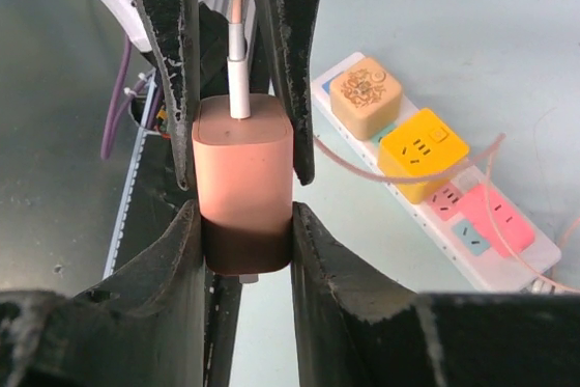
- the yellow cube at (422, 146) distance along gripper axis: 7.3 in.
- the tan cube at (364, 89) distance along gripper axis: 9.8 in.
- distance, fingertips to the plug at (241, 146): 1.6 in.
- sideways offset of the yellow cube at (422, 146) from fingertips: Right 6.1 in.
- the tan cube at (364, 89) left/right of gripper: Right.
